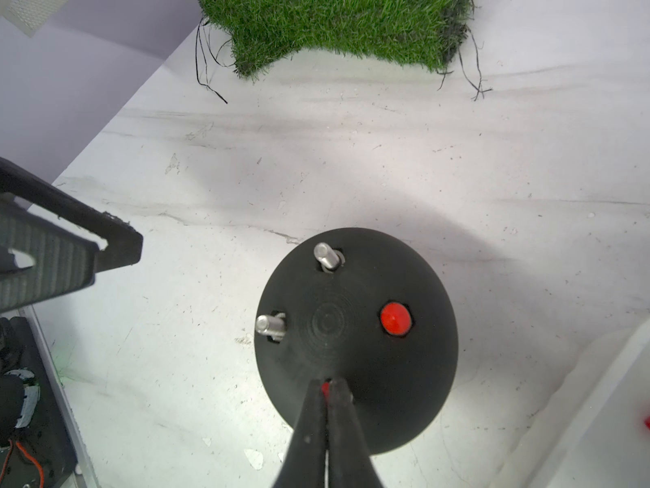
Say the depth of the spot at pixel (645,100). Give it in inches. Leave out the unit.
8.9
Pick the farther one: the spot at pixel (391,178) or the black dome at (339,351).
spot at pixel (391,178)
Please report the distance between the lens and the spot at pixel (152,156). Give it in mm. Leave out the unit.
369
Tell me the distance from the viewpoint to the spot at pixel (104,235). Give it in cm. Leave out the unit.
13.7
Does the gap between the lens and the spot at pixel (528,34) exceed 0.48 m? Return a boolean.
False
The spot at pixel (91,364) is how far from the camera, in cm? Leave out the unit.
29.1
